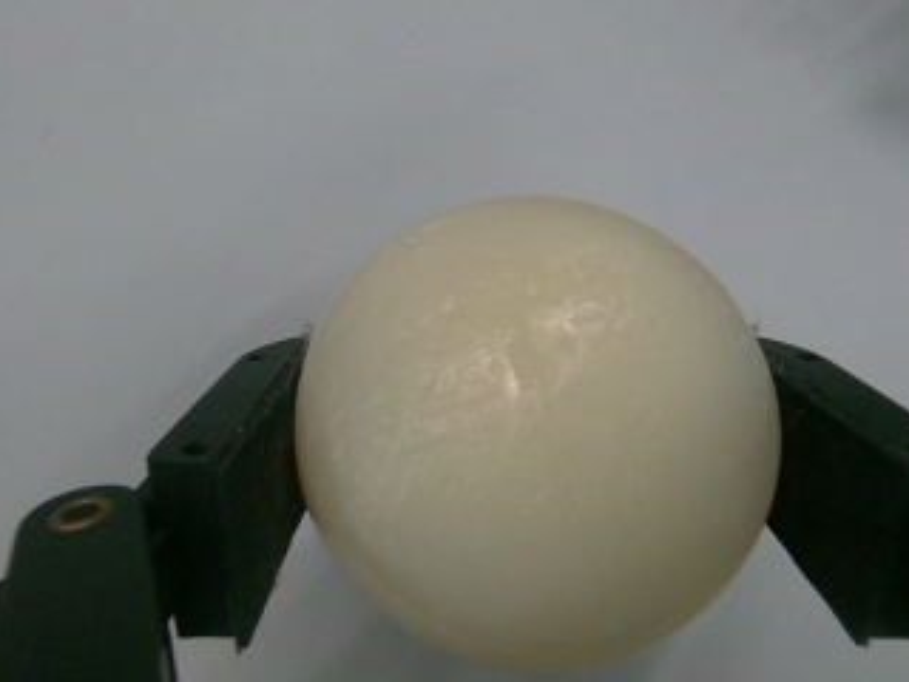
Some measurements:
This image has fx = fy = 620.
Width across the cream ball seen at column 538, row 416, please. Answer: 0.060 m
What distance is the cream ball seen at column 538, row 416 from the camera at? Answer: 0.069 m
